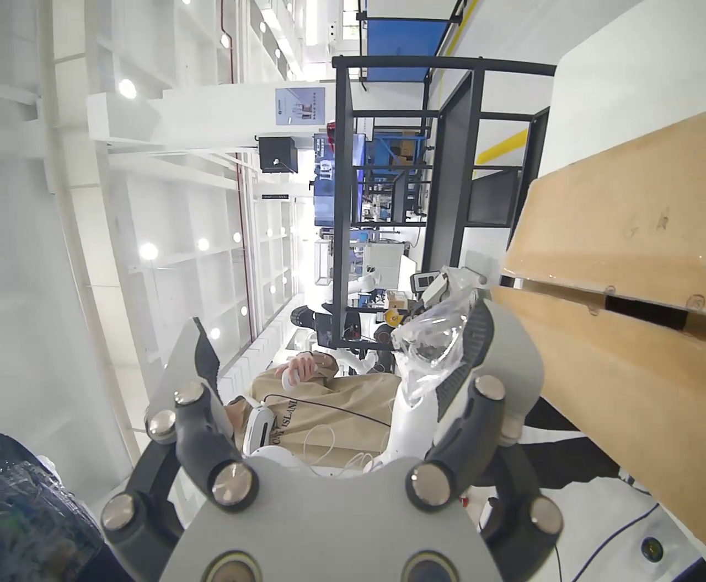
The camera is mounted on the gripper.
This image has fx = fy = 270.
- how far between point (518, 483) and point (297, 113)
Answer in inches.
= 140.7
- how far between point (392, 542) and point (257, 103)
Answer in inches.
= 144.9
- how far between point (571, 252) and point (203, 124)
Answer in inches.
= 147.9
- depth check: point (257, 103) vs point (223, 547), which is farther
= point (257, 103)
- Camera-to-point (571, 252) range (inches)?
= 9.3
